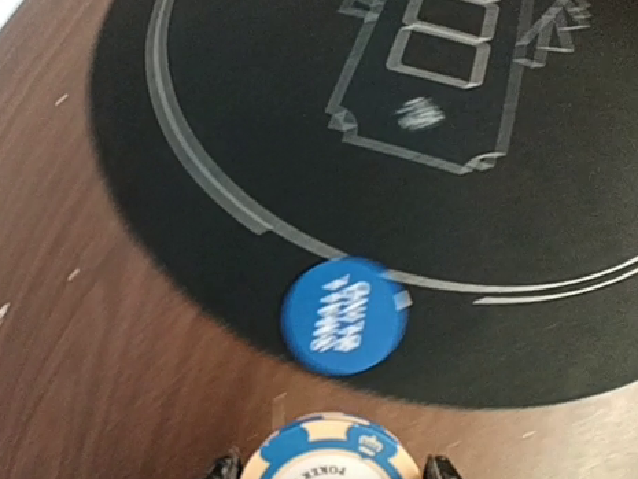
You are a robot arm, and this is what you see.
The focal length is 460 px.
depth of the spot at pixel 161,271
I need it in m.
0.211
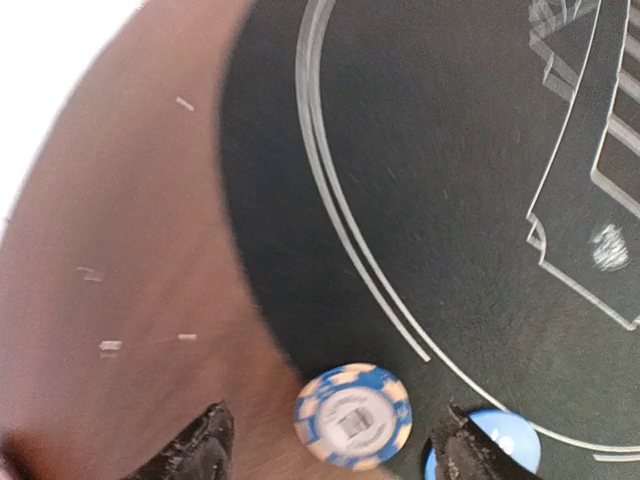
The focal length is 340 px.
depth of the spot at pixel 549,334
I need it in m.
0.113
